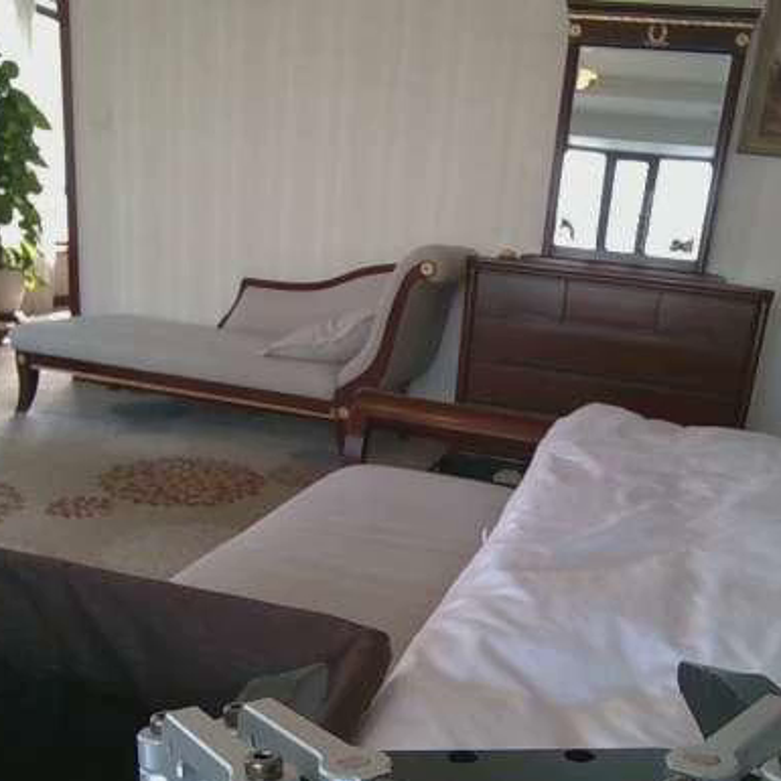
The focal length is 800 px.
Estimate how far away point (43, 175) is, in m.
5.139
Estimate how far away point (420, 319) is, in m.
3.210
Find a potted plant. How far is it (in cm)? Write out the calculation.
Pixel: (9, 116)
Edges: (11, 61), (27, 286)
Size in pixels = √((27 - 11)² + (286 - 61)²) = 226 px
Real size ≈ 133.0 cm
Depth = focal length · real size / size in pixels = 800 · 133.0 / 226 = 470.8 cm
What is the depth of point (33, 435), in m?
3.213
